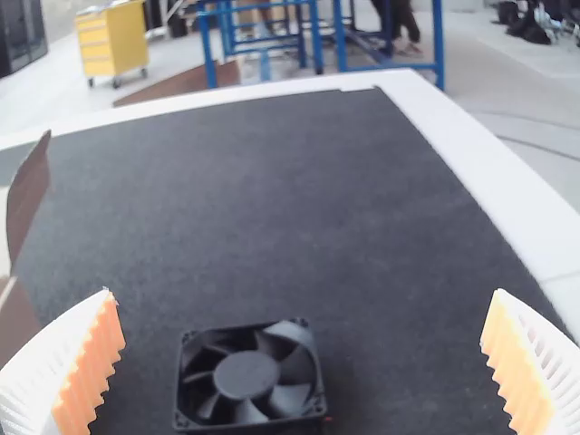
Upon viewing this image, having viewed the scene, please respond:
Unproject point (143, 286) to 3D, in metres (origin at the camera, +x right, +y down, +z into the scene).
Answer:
(-0.144, 0.055, 0.449)

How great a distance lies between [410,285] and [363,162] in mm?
262

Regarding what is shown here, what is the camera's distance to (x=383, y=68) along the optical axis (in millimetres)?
3162

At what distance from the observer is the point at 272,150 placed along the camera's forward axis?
2.306 ft

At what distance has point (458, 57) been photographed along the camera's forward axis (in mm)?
4583

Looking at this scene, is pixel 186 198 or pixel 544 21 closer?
pixel 186 198

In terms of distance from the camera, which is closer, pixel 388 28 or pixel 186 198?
pixel 186 198

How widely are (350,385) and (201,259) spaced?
0.215 metres

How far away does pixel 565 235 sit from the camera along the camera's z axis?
468 mm

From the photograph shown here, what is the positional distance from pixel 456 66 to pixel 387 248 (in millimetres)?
4332

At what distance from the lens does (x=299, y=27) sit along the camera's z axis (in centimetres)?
415.6

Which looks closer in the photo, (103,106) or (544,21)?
(103,106)

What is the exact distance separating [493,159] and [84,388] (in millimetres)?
641

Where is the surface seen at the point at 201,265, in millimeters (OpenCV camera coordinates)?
(-91, 36, 470)

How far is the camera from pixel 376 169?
615 millimetres

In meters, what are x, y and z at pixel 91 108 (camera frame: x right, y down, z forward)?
(-1.699, -0.993, 3.703)

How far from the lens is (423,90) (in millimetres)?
941

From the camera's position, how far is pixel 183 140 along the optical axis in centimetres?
78.6

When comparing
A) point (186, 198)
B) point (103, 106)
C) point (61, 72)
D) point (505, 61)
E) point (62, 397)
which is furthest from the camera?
point (61, 72)

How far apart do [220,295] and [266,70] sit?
3135 millimetres

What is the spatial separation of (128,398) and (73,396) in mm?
261

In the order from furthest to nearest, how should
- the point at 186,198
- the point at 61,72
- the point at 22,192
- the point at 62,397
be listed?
the point at 61,72 > the point at 186,198 > the point at 22,192 > the point at 62,397

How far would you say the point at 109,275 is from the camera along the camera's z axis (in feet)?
1.538
